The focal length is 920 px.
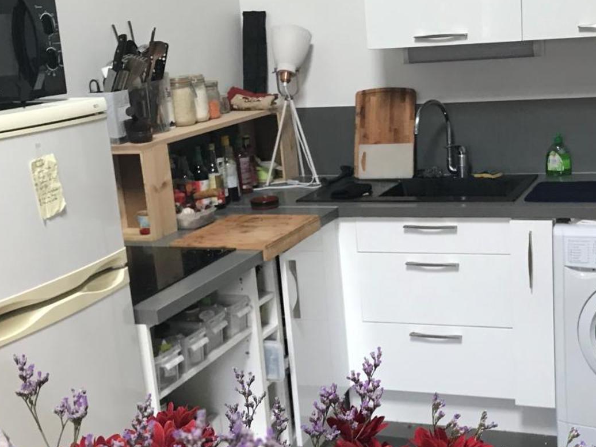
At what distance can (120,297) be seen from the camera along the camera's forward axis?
86.7 inches

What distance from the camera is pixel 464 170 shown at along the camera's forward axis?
3667 millimetres

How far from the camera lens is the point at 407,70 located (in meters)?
3.75

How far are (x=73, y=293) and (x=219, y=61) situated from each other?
1.99m

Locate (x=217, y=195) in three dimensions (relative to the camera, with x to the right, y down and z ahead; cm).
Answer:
(-29, -10, 348)

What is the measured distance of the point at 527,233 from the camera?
10.0 feet

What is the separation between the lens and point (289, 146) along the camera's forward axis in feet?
12.9

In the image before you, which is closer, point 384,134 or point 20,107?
point 20,107

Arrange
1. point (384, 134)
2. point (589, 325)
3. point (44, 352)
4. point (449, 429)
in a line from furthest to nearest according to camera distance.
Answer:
point (384, 134)
point (589, 325)
point (44, 352)
point (449, 429)

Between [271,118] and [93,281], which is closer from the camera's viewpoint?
[93,281]

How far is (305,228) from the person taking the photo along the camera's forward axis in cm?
309

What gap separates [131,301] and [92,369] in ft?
0.83

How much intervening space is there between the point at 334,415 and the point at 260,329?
6.97 ft

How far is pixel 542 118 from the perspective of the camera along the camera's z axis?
358 centimetres

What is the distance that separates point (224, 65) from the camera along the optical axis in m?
3.91

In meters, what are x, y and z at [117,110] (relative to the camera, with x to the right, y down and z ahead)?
(-0.56, -0.35, 3.02)

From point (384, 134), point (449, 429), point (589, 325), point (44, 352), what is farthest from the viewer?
point (384, 134)

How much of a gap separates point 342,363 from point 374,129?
3.22 ft

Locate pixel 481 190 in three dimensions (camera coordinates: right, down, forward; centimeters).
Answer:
(67, -12, 335)

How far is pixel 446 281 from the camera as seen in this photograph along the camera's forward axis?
3.23 m

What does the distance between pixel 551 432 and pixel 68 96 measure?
2023 millimetres

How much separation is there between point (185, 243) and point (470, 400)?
1.25 metres

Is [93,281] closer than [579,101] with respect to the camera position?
Yes
